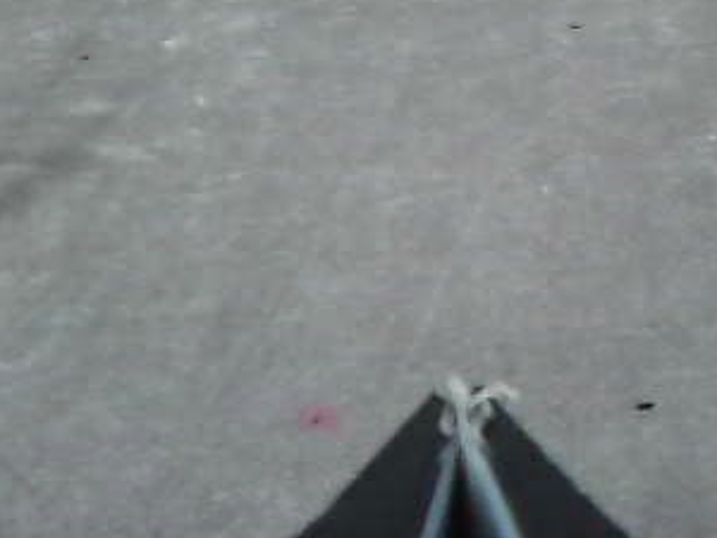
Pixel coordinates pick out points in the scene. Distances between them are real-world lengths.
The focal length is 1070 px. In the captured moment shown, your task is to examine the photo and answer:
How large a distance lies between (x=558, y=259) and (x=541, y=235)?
1.5 centimetres

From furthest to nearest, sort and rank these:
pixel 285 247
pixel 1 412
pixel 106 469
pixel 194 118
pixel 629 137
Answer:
pixel 194 118, pixel 629 137, pixel 285 247, pixel 1 412, pixel 106 469

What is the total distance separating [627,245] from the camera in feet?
1.122

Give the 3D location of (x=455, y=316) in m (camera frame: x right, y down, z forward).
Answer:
(0.029, 0.014, 0.324)

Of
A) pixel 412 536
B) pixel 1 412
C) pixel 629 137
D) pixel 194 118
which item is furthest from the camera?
pixel 194 118

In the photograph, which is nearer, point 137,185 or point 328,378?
point 328,378

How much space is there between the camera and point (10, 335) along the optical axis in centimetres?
34.2

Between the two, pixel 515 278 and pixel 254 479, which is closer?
pixel 254 479

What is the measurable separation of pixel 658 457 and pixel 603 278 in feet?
0.245

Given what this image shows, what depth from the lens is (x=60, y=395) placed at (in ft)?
1.042

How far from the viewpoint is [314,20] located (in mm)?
505

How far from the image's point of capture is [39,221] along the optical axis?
15.41 inches

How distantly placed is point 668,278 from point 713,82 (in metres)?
0.130

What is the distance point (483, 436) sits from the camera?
0.115 m

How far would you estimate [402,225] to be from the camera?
1.198 feet

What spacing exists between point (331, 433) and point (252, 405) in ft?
0.085

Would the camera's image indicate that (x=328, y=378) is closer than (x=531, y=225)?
Yes

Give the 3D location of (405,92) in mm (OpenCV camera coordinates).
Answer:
(19, -73, 441)

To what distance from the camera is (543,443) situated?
279 mm

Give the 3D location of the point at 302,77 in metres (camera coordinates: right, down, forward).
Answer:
(-0.024, -0.082, 0.461)

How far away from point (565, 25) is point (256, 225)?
189mm

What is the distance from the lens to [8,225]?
0.392m

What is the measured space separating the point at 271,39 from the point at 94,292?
18.5 cm
